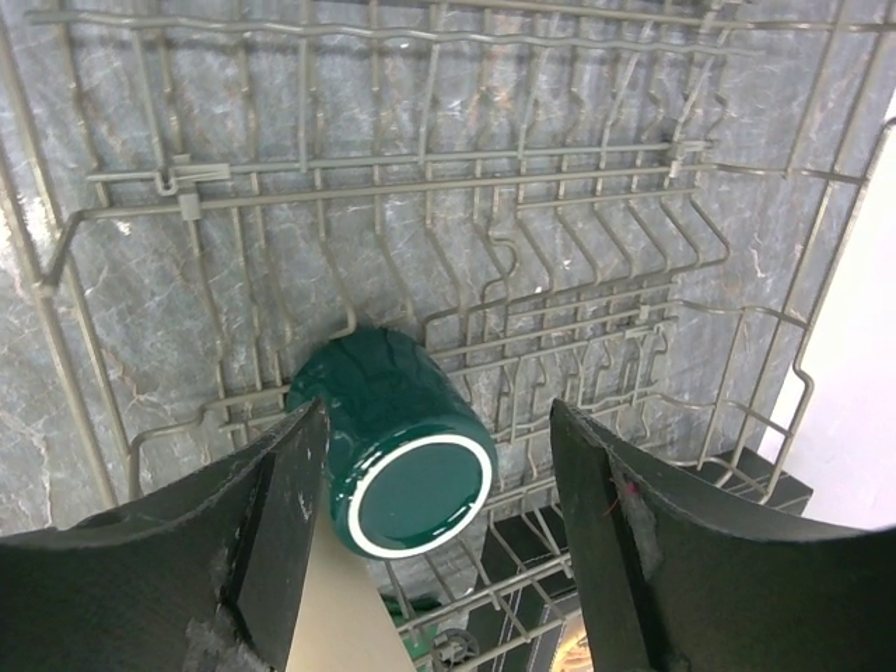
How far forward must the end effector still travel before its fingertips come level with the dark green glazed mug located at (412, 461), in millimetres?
30 mm.
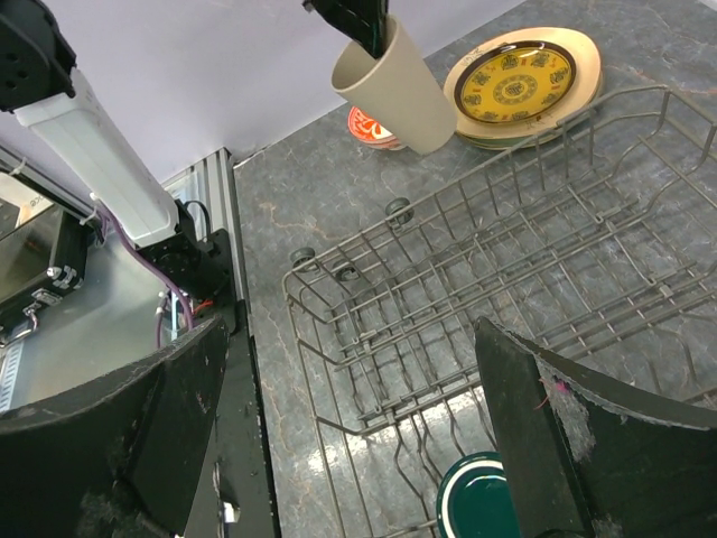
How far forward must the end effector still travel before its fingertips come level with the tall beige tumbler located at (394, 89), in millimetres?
318 mm.
